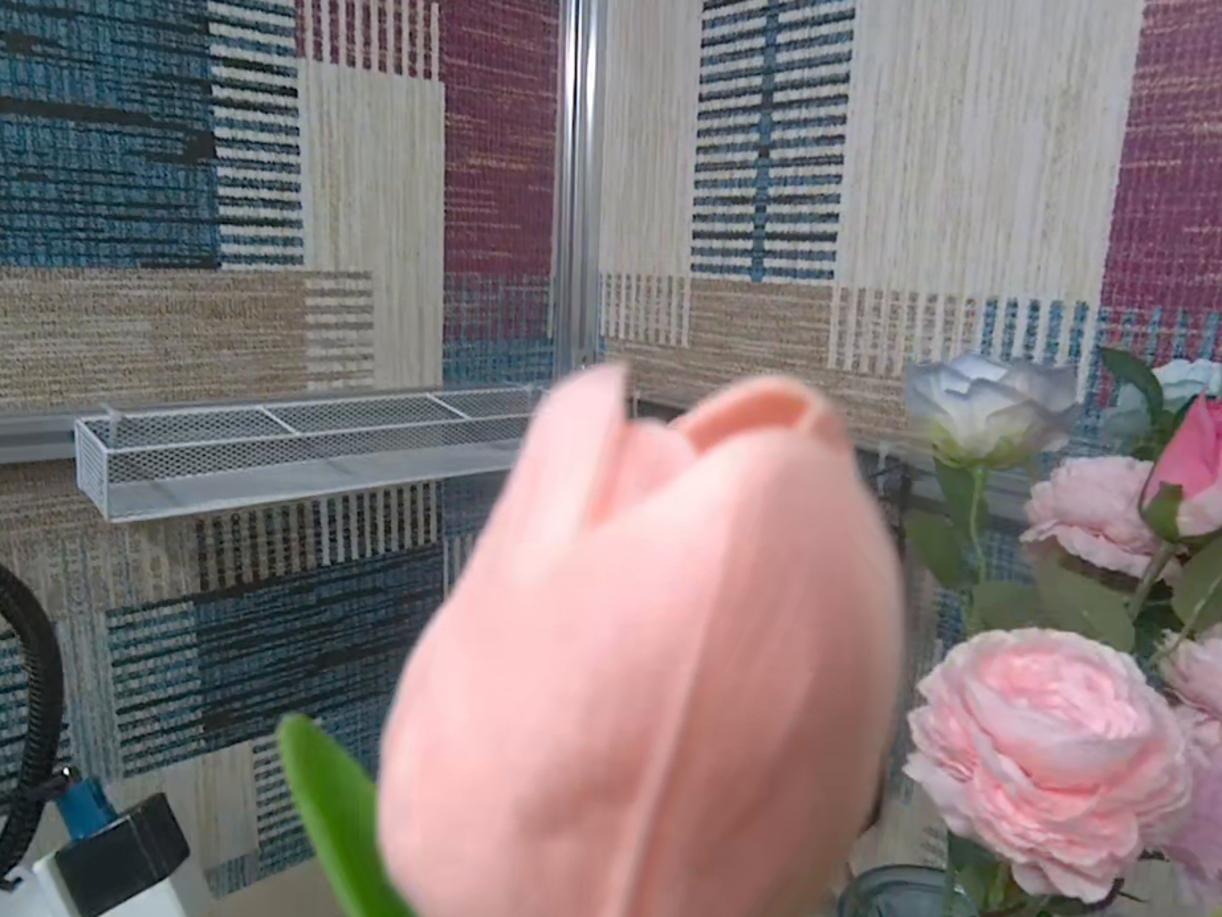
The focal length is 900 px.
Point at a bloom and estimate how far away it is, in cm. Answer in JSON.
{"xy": [1047, 762], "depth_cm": 25.7}
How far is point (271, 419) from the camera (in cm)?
75.0
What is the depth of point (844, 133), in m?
0.696
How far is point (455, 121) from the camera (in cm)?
82.9
